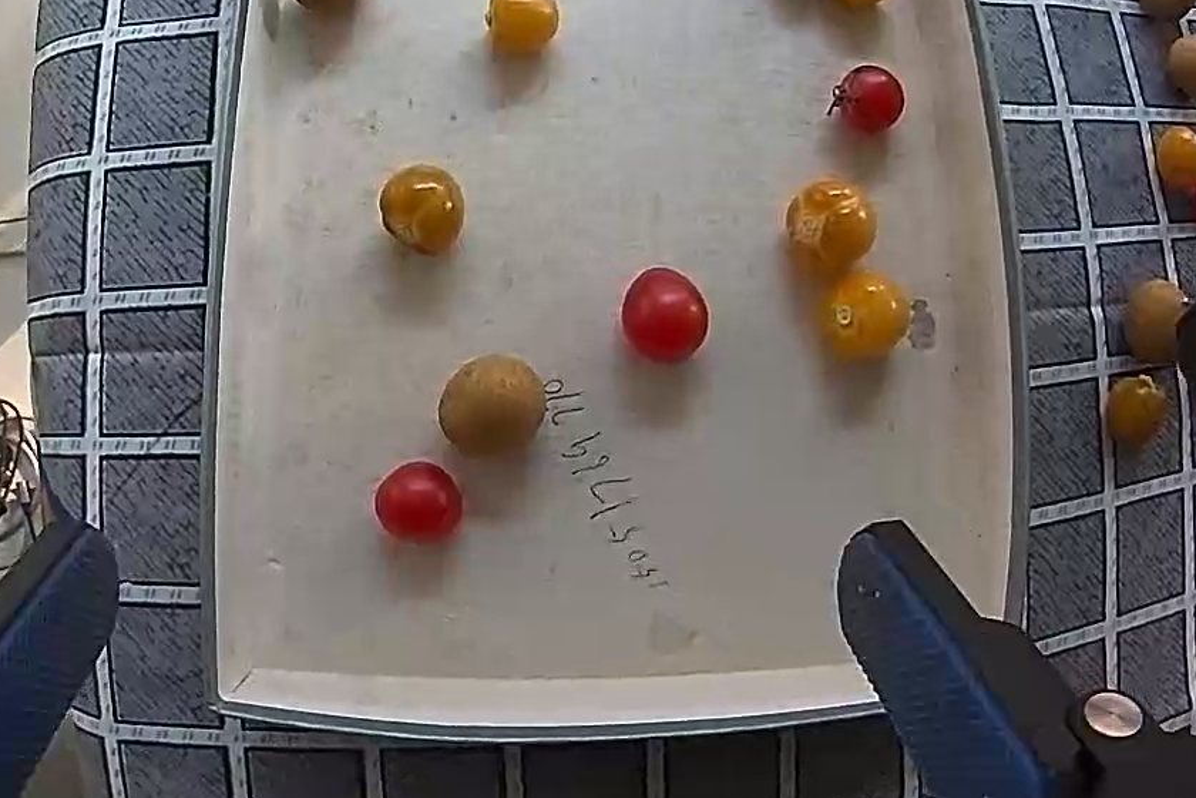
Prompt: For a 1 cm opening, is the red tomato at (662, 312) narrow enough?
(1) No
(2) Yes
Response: 1

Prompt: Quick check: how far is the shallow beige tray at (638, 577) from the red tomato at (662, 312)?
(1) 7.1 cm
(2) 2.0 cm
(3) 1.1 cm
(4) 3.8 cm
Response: 1

